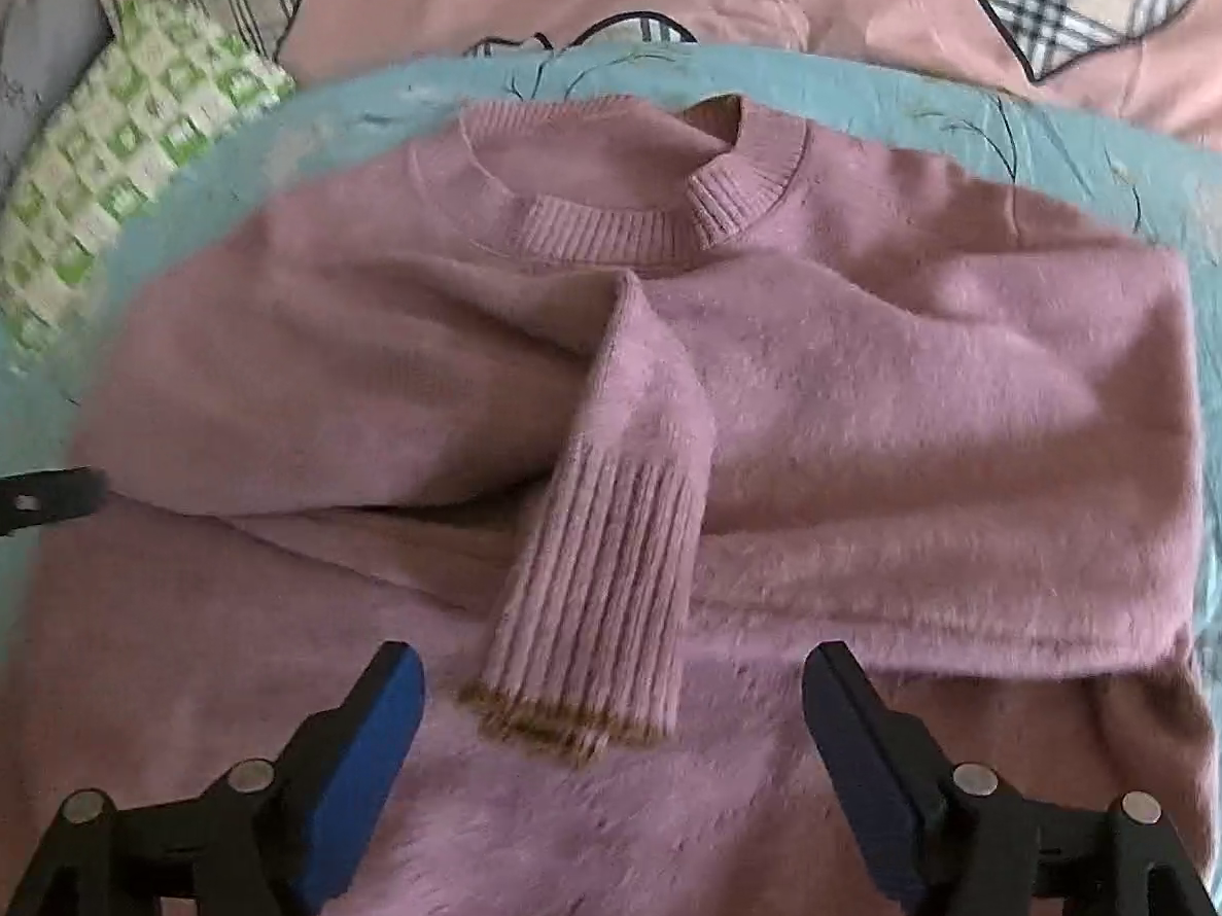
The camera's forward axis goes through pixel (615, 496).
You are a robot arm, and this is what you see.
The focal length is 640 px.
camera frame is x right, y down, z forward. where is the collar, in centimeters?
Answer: (1.4, -10.4, 23.0)
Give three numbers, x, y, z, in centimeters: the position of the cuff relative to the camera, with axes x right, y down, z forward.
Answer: (-0.6, 2.9, 14.1)
